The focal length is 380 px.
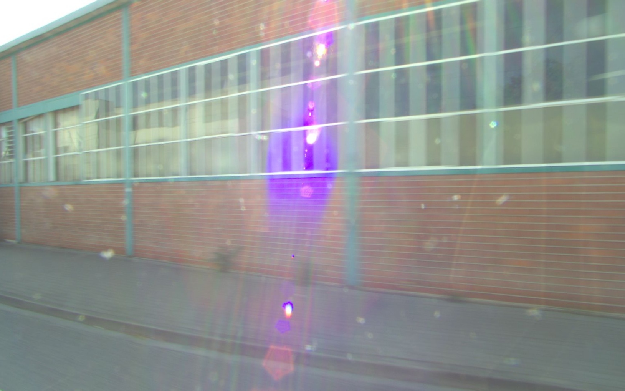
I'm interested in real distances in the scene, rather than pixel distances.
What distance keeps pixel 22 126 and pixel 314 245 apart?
9.74 meters

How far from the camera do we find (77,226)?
871cm

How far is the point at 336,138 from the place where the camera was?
20.3 feet

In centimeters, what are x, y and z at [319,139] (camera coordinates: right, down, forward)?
(11, -87, 612)

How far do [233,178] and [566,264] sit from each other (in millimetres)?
4668

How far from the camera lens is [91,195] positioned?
8401mm

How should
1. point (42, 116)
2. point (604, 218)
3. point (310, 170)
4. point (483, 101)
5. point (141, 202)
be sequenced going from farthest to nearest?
point (42, 116) → point (141, 202) → point (310, 170) → point (483, 101) → point (604, 218)

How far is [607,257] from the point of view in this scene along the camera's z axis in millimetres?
4167

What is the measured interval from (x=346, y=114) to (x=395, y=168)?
43.8 inches

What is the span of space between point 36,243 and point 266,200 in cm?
768

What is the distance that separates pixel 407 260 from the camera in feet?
16.3

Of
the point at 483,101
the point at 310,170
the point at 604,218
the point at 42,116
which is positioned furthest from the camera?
the point at 42,116

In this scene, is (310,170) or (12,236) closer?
(310,170)

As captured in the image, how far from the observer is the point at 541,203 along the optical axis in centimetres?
439

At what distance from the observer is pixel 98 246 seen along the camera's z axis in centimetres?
828

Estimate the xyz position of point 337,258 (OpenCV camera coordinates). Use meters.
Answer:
(0.35, 0.85, 5.36)

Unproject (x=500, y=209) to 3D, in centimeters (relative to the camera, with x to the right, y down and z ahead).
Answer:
(221, 16, 455)

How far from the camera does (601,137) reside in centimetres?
454

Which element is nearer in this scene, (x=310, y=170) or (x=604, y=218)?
(x=604, y=218)

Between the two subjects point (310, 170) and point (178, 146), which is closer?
point (310, 170)

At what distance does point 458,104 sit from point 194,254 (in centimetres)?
494

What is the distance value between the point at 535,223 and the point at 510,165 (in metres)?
0.76

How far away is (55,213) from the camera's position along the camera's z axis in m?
9.20
